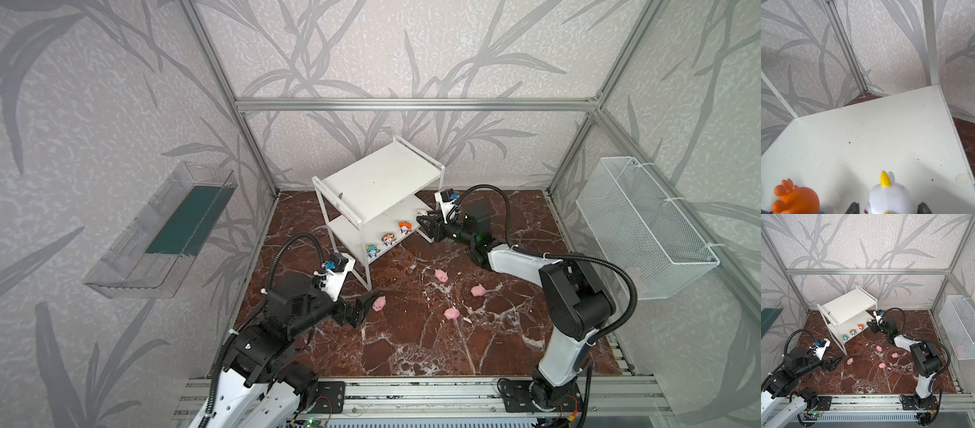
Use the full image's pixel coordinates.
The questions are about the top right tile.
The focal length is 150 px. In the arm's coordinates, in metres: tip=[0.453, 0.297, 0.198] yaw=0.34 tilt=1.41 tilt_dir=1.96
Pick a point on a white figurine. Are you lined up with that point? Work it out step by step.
White figurine: at (892, 197)
Spot straight below the gripper: (884, 209)
Offset right in the picture ≈ 0.010 m
Offset up in the picture ≈ -0.005 m (measured in the arm's xy plane; from this camera angle, the point appears above the landing spot)
Picture right, in the arm's axes = (cos(yaw), sin(yaw)) = (cos(0.34), sin(0.34)) = (0.943, 0.333)
Picture up, in the arm's axes = (-sin(yaw), cos(yaw)) = (-0.333, 0.943)
Move = offset right * picture right + offset up * picture up = 0.010 * (0.943, 0.333) + (-0.005) * (-0.333, 0.943) = (0.011, -0.001) m
Goal = tip + move = (0.453, 0.297) + (0.011, -0.001) = (0.464, 0.296) m
Distance to move = sqrt(0.011^2 + (-0.001)^2) = 0.011 m
Lined up (within 0.02 m)? 0.011 < 0.02, so yes
